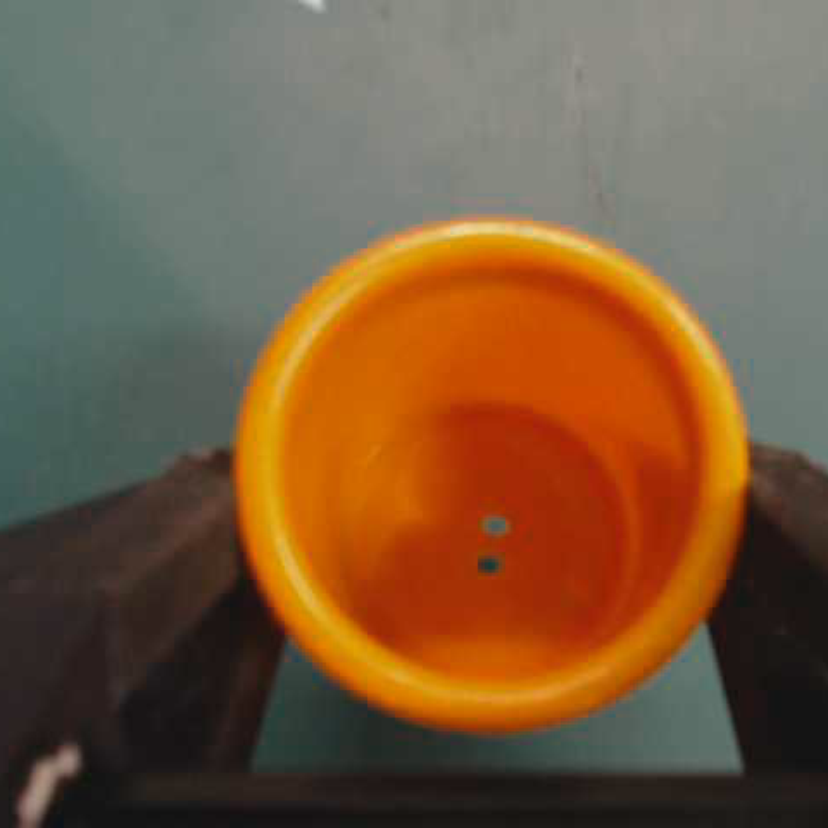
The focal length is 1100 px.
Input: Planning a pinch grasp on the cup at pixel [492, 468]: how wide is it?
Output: About 5.5 cm.
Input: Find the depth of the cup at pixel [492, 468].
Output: About 16.3 cm.
